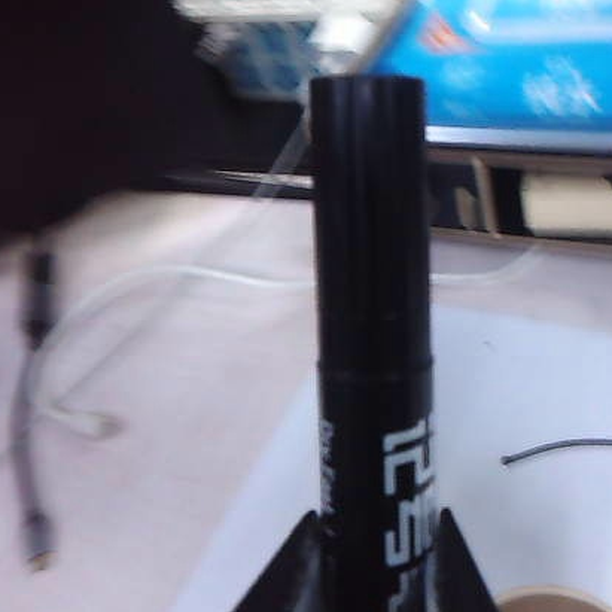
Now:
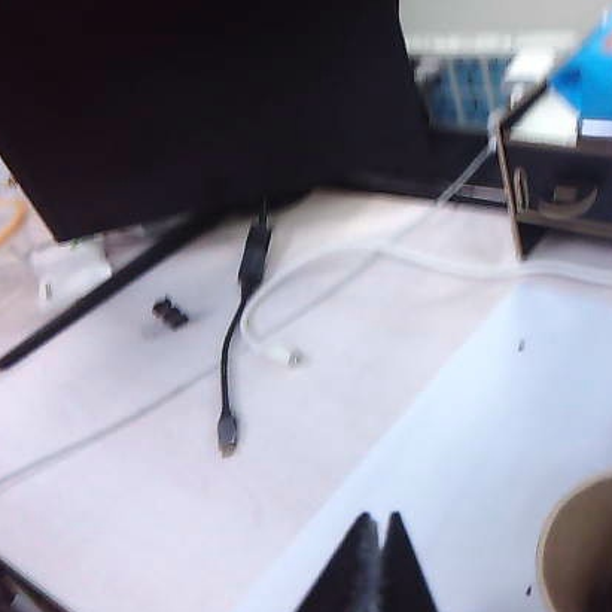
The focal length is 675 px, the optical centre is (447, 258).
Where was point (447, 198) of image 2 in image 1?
[264, 195]
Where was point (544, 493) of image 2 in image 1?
hidden
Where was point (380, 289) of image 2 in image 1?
[201, 320]
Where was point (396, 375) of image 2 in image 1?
[235, 432]
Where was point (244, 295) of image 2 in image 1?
[30, 347]
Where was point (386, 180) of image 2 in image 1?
[189, 175]
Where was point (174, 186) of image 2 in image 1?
out of view
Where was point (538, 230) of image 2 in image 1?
hidden
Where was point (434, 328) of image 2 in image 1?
[271, 364]
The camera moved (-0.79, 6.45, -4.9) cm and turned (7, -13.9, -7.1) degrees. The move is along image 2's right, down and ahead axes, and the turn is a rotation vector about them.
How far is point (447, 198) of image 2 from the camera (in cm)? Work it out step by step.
Match in image 1: (264, 195)
Lens distortion: small
Corrected for the turn = (264, 195) rotated by (-7, 13.9, 7.1) degrees = (436, 267)
Shift in y = 267 - 198 = 69 px
Pixels from centre = 267 - 258 = 9 px
Depth = (focal length · move down - pixels from centre · move ahead) / shift = (675 · 6.45 - 9 · (-4.9)) / 69 = (4353.75 - (-44.1)) / 69 = 4397.85 / 69 = 63.7 cm
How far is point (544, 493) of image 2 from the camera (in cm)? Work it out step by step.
Match in image 1: hidden, so can't triangulate
Estimated depth ≈ 36.3 cm
